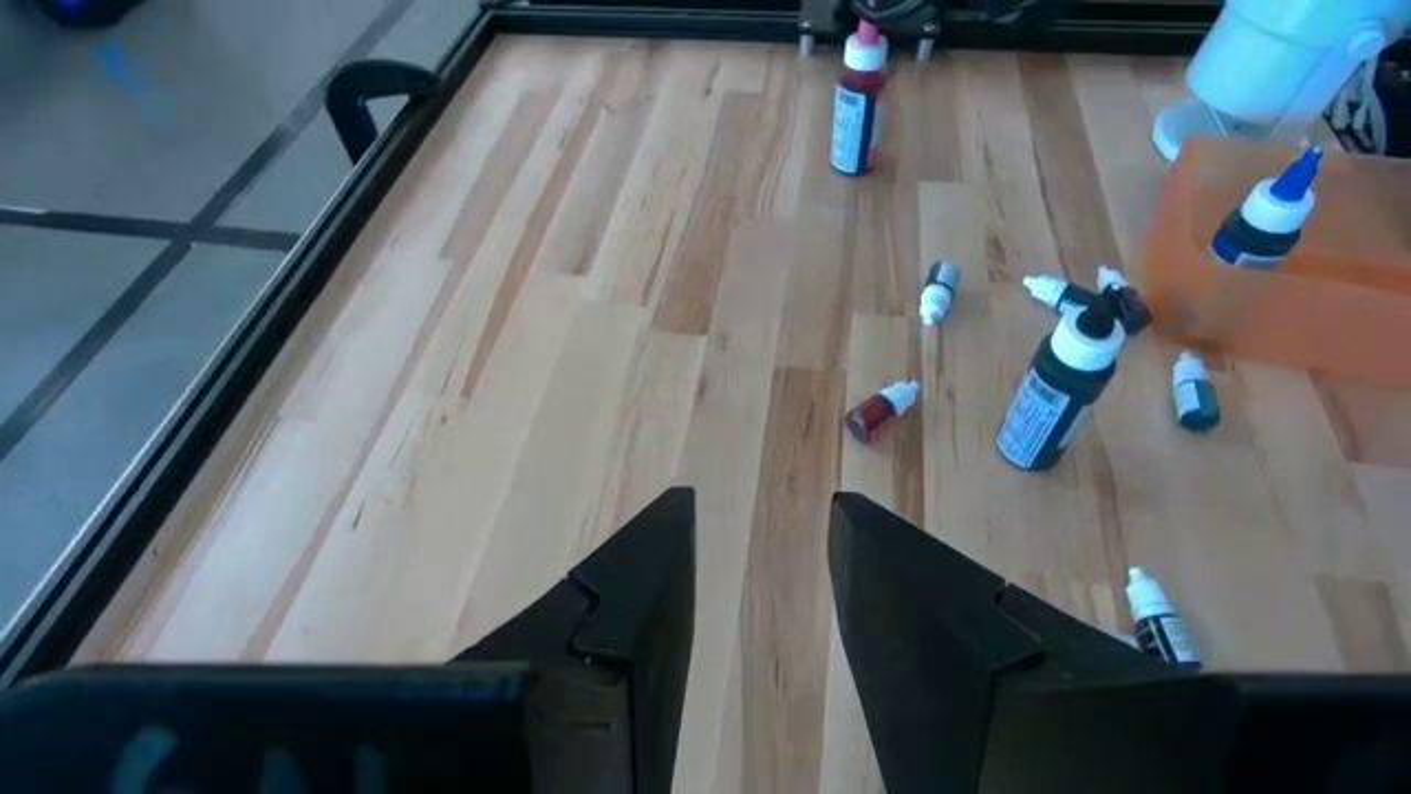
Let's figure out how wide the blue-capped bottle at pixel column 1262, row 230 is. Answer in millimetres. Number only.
30
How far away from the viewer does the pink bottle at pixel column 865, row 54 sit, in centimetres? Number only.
46.8
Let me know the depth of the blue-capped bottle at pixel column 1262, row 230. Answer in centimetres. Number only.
36.2
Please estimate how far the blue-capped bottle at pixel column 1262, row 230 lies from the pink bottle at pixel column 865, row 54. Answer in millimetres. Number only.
253
